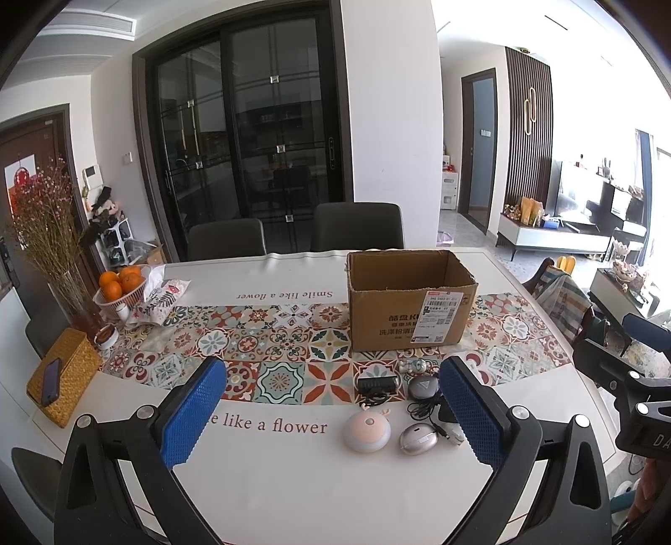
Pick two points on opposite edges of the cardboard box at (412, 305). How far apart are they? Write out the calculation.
Actual size ≈ 20.4 cm
Edge pixels: (410, 250), (415, 347)
Size in the image = √((415 - 410)² + (347 - 250)²) = 97 px
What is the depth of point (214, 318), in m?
0.64
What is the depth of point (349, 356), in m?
0.51
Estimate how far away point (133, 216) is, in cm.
164.7
